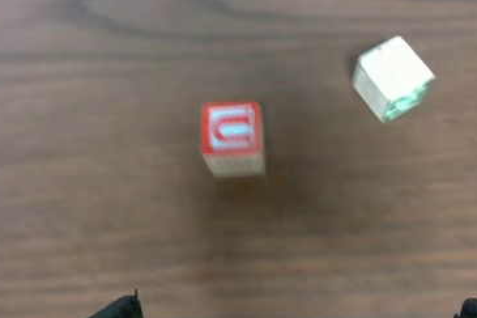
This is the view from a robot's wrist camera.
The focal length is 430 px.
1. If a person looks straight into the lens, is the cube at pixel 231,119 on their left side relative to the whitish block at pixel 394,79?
no
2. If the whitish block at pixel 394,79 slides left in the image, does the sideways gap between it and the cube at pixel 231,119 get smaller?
yes
